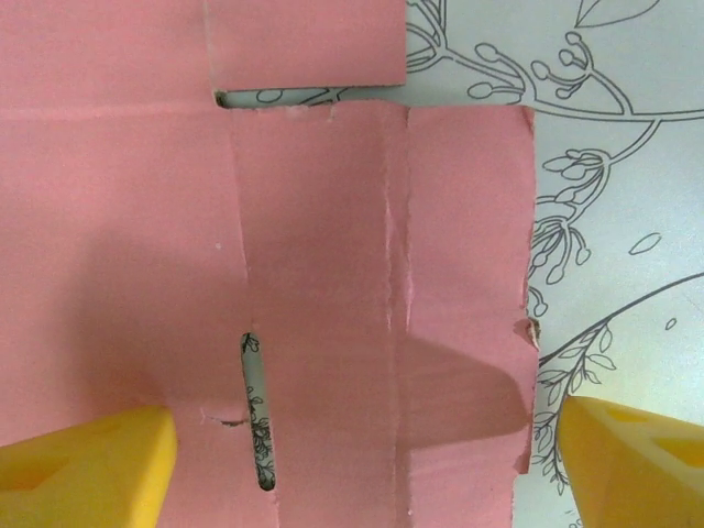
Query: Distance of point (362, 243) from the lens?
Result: Roughly 8.7 centimeters
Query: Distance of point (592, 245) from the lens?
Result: Roughly 8.9 centimeters
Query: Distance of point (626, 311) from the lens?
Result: Roughly 9.2 centimeters
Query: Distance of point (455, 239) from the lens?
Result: Roughly 8.7 centimeters
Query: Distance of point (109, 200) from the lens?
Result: Roughly 8.5 centimeters
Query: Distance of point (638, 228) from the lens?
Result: Roughly 8.8 centimeters
